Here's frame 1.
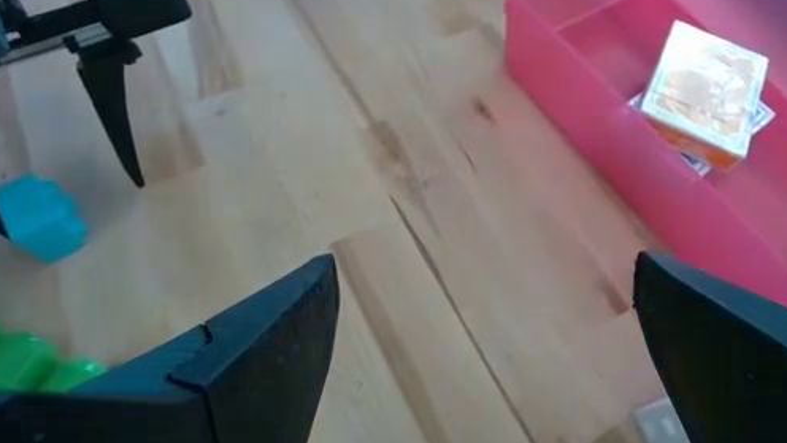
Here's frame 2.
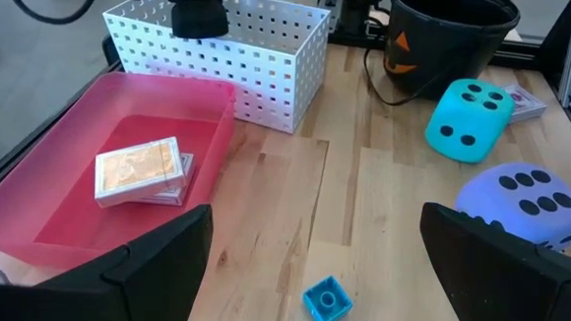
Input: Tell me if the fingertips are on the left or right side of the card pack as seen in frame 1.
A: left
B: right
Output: A
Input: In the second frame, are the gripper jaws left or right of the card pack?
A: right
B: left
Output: A
